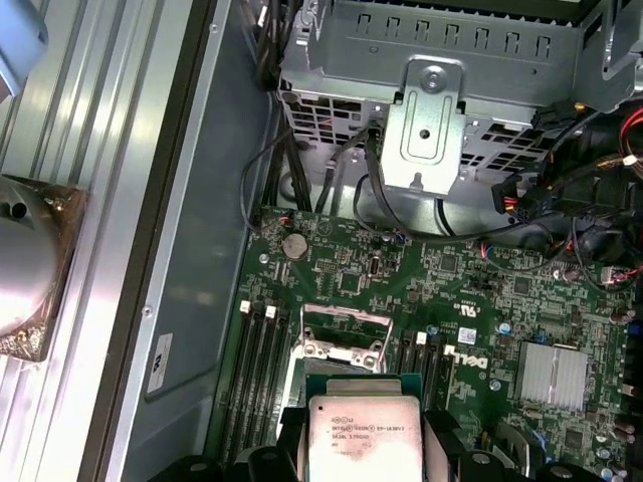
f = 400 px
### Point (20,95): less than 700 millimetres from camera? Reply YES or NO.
YES

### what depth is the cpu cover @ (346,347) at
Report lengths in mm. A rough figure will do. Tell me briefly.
Depth: 304 millimetres.

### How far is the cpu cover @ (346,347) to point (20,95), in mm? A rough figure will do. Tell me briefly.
Just about 396 millimetres.

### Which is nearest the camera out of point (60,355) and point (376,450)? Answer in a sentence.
Point (376,450) is closest.

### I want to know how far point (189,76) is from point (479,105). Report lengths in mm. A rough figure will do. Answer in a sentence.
The distance is about 173 millimetres.

